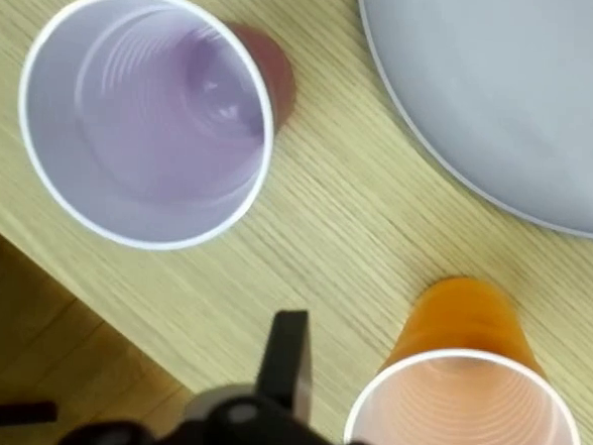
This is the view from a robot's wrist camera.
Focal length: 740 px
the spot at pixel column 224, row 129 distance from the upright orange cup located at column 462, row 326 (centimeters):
14.9
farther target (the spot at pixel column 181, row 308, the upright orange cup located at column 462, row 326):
spot at pixel column 181, row 308
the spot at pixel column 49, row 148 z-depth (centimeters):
27.2
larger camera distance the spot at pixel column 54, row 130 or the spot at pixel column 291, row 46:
spot at pixel column 291, row 46
